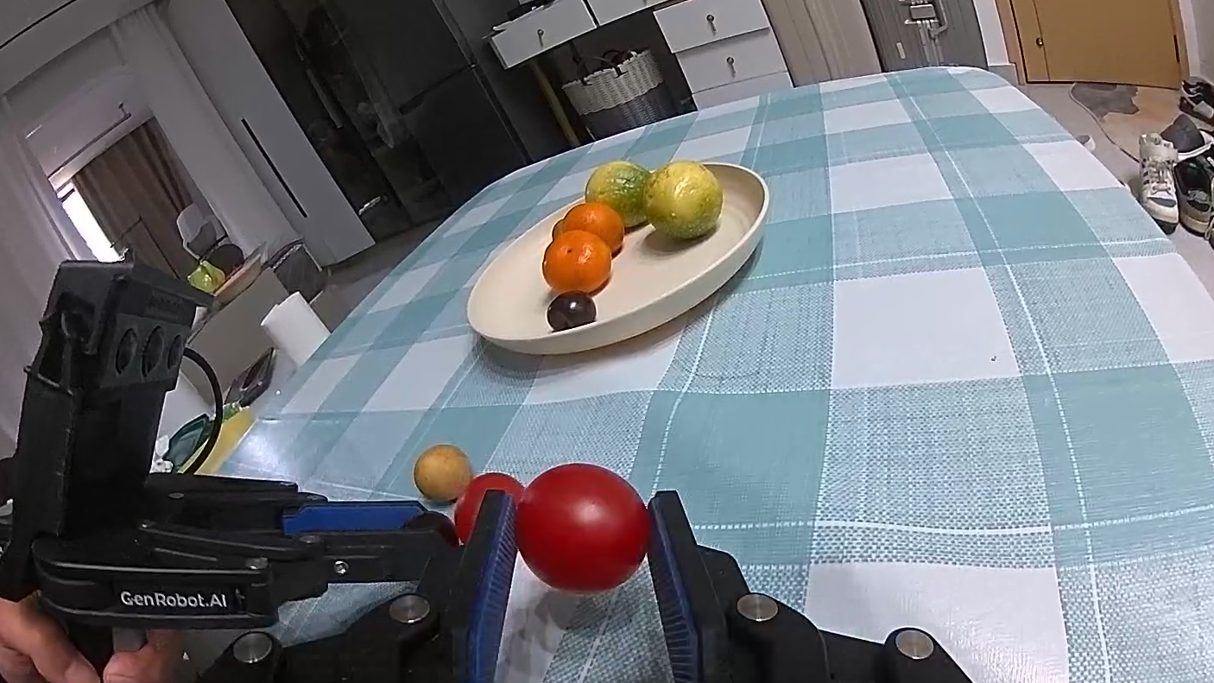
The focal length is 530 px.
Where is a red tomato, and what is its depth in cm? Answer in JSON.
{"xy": [580, 521], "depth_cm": 11.1}
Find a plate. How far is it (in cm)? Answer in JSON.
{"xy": [642, 264], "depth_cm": 32.2}
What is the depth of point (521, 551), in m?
0.120
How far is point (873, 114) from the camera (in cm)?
36.6
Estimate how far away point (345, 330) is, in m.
0.530
